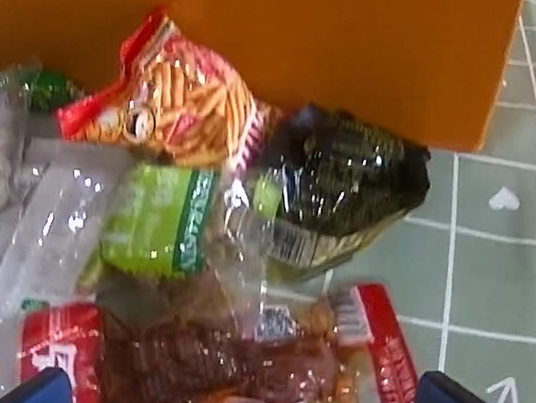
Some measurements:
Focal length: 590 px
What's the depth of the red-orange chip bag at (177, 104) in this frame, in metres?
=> Maybe 0.210 metres.
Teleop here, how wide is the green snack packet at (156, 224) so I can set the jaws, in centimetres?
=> Close to 3.2 centimetres.
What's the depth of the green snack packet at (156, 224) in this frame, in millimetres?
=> Approximately 182 millimetres.
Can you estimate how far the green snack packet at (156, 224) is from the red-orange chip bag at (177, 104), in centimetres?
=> Somewhere around 5.3 centimetres.
